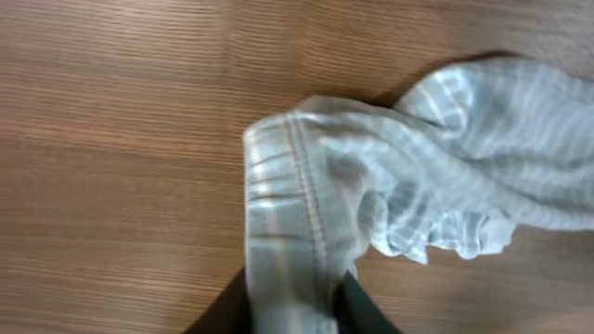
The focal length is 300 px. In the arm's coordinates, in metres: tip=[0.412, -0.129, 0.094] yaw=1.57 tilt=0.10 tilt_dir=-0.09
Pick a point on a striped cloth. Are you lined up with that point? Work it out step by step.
Striped cloth: pixel (419, 174)
Where the gripper would land: (295, 274)
Error right in the image ≈ 0.075 m
Error up in the image ≈ -0.023 m (measured in the arm's xy plane; from this camera angle, the point appears above the landing spot)
Image right, in the arm's axes = (cos(yaw), sin(yaw)) = (cos(1.57), sin(1.57)) = (0.001, 1.000)
Image up, in the arm's axes = (-sin(yaw), cos(yaw)) = (-1.000, 0.001)
Move = error right × image right + error up × image up = 0.075 × (0.001, 1.000) + (-0.023) × (-1.000, 0.001) = (0.023, 0.075) m
Goal = tip + move = (0.412, -0.129) + (0.023, 0.075) = (0.435, -0.054) m
Length of the move = √(0.023² + 0.075²) = 0.078 m
Lined up (within 0.02 m)? 0.078 ≥ 0.02, so no
